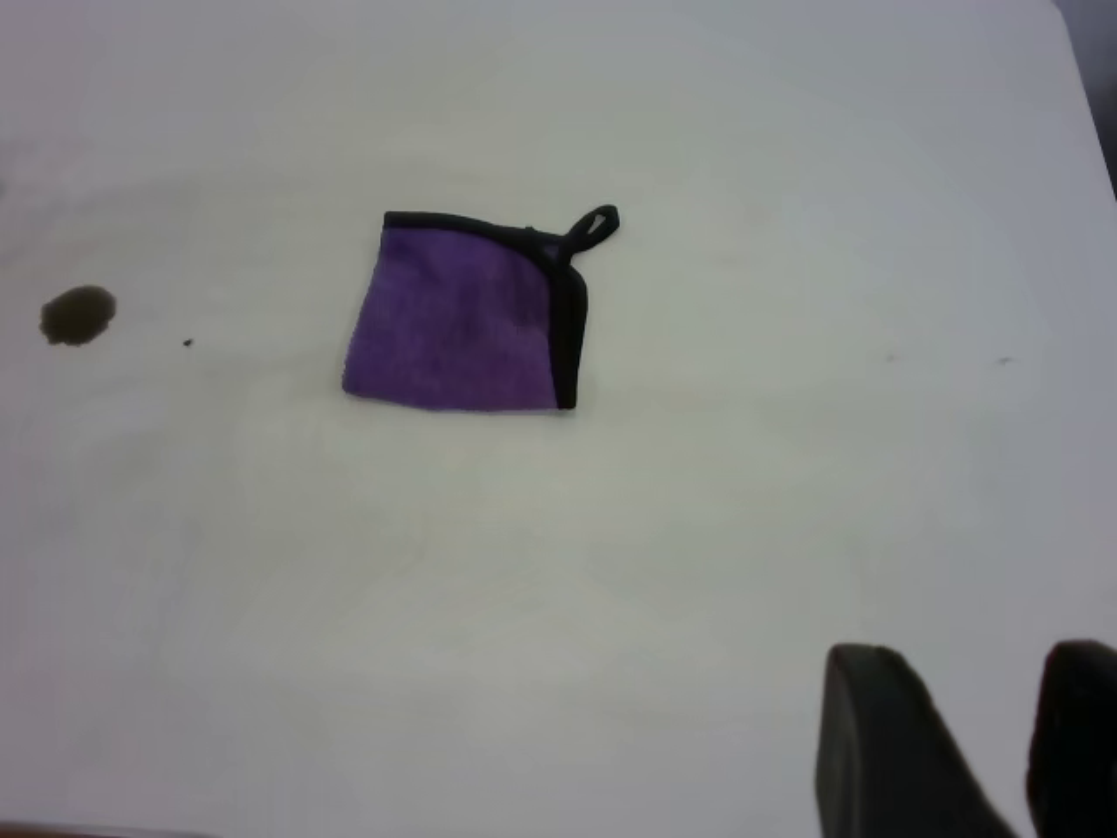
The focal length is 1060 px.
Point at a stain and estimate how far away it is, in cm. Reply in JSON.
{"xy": [79, 313], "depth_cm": 56.9}
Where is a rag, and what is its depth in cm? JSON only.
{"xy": [463, 316], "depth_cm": 55.5}
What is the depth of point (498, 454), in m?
0.526
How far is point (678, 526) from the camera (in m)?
0.506
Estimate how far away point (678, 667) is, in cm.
47.1
